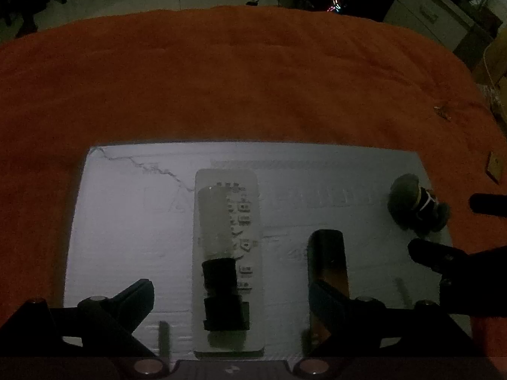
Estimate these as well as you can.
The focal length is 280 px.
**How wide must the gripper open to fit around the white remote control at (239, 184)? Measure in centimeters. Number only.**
4.9

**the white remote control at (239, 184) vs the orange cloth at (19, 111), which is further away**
orange cloth

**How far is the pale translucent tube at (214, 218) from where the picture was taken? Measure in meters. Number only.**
0.208

